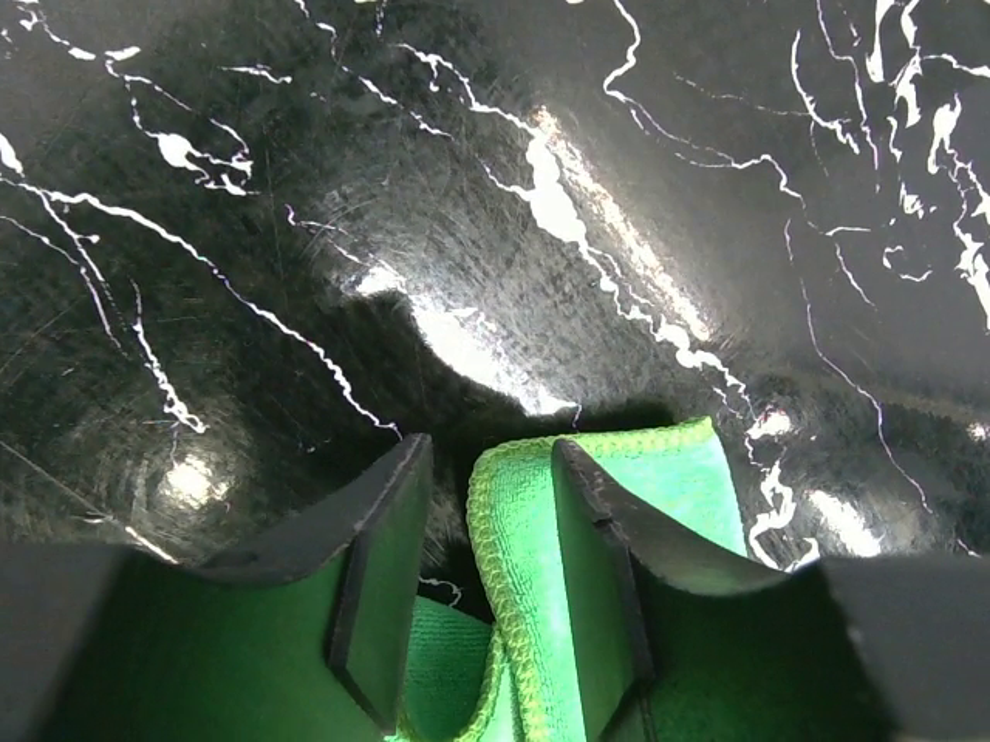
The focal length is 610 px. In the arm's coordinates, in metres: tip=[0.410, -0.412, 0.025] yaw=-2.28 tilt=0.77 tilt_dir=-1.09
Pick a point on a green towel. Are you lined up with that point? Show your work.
Green towel: pixel (517, 694)
Spot straight below the gripper: (487, 453)
Gap right in the picture ≈ 0.001 m
Gap up in the picture ≈ -0.055 m
Picture right, in the arm's axes = (cos(yaw), sin(yaw)) = (cos(-2.28), sin(-2.28)) = (-0.651, -0.759)
Picture up, in the arm's axes = (-sin(yaw), cos(yaw)) = (0.759, -0.651)
Move = gap right × picture right + gap up × picture up = 0.001 × (-0.651, -0.759) + (-0.055) × (0.759, -0.651) = (-0.042, 0.035) m
Target = tip + move = (0.410, -0.412) + (-0.042, 0.035) = (0.368, -0.377) m
Length of the move = √((-0.042)² + 0.035²) = 0.055 m
Lined up (within 0.02 m)? 0.055 ≥ 0.02, so no
